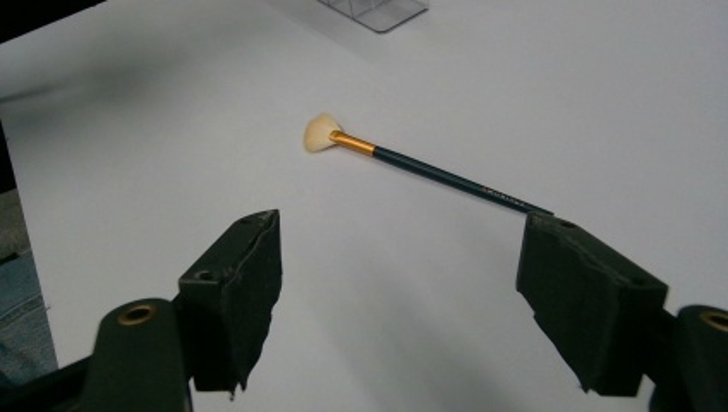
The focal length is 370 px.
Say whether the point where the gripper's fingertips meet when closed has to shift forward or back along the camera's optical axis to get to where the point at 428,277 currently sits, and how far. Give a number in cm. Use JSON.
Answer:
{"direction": "forward", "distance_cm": 7.3}

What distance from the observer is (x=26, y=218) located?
256mm

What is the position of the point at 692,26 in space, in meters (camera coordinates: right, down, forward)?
(0.234, -0.128, 0.265)

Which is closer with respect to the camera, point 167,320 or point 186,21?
point 167,320

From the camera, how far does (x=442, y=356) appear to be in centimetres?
16.2

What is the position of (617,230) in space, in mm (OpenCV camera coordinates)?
(125, 12, 183)

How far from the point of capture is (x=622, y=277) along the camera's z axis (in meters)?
0.07

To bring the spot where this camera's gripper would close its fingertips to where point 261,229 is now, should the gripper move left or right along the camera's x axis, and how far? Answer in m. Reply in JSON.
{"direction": "left", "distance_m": 0.033}

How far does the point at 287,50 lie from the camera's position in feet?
1.09

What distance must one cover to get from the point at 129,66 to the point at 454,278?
0.37 meters

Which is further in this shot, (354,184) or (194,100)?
(194,100)

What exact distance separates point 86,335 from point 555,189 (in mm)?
262

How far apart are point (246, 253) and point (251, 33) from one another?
0.35 m

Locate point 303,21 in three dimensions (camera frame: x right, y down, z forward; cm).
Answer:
(-5.9, -17.8, 35.9)

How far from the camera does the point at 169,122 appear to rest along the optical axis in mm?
297

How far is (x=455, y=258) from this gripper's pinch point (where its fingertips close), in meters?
0.09

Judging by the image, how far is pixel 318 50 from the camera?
0.33m

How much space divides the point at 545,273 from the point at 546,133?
0.17 meters

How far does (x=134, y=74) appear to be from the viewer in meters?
0.35

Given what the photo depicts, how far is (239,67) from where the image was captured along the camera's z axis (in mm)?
329

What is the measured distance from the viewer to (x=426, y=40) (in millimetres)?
308

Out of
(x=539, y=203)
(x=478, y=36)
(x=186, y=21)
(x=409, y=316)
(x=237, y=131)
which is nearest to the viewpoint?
(x=409, y=316)

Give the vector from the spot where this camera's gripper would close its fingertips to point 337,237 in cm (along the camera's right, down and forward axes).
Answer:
(-2.3, 1.1, 9.5)

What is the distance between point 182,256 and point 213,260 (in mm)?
162

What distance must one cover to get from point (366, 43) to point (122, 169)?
0.710ft

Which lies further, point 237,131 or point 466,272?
point 237,131

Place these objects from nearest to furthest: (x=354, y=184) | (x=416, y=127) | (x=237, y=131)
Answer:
(x=354, y=184) < (x=416, y=127) < (x=237, y=131)
